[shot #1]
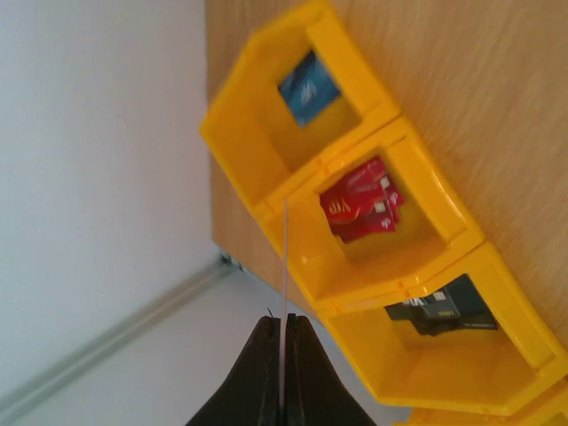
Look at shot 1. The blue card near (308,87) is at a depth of 35.4 centimeters.
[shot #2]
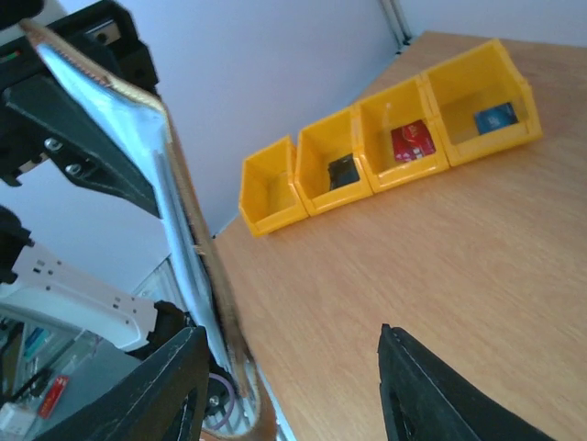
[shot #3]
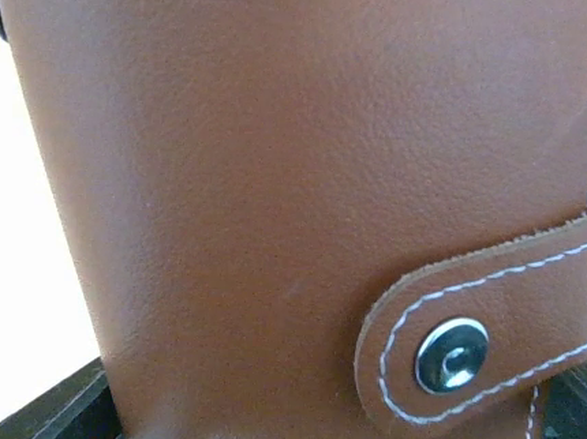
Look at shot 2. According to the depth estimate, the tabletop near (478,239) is 47.4 centimeters from the camera.
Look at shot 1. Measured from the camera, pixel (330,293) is 36.4 centimeters away.
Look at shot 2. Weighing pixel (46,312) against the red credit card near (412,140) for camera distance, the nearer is pixel (46,312).
